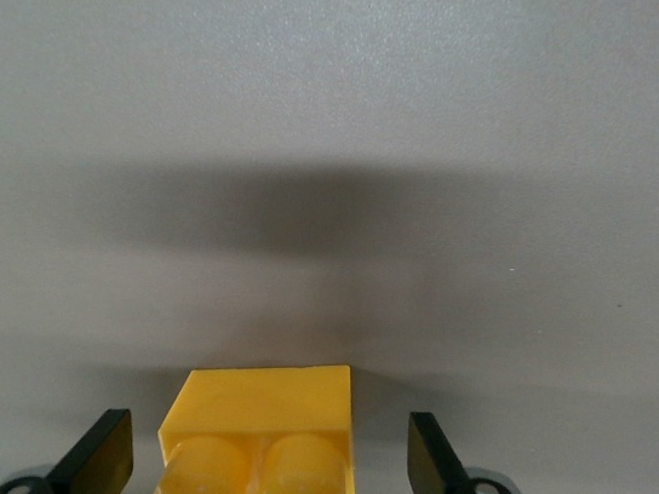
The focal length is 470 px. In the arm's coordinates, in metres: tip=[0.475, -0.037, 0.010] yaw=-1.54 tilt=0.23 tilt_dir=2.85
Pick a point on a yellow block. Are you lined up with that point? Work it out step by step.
Yellow block: pixel (262, 428)
Where the gripper would land: (272, 422)
Error right in the image ≈ -0.001 m
Error up in the image ≈ 0.010 m
Image right, in the arm's axes = (cos(yaw), sin(yaw)) = (cos(-1.54), sin(-1.54)) = (0.031, -1.000)
Image up, in the arm's axes = (-sin(yaw), cos(yaw)) = (1.000, 0.031)
Move = error right × image right + error up × image up = -0.001 × (0.031, -1.000) + 0.010 × (1.000, 0.031) = (0.010, 0.001) m
Target = tip + move = (0.475, -0.037) + (0.010, 0.001) = (0.485, -0.036) m
Distance to move = √(0.010² + 0.001²) = 0.010 m
Lined up (within 0.02 m)? 0.010 < 0.02, so yes
